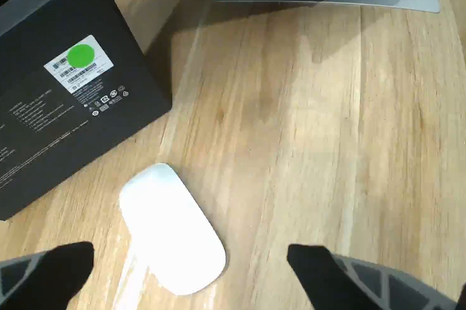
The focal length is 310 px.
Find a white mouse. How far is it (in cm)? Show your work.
Location: (171, 231)
Edges: (133, 177), (205, 286)
Span in pixels = √((205 - 133)² + (286 - 177)²) = 131 px
Physical span ≈ 11.1 cm
Depth = focal length × physical span / span in pixels = 310 × 11.1 / 131 = 26.3 cm
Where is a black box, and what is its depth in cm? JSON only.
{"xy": [12, 76], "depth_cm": 18.8}
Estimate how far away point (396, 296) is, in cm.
7.2
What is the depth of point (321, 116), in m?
0.258
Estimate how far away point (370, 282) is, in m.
0.078
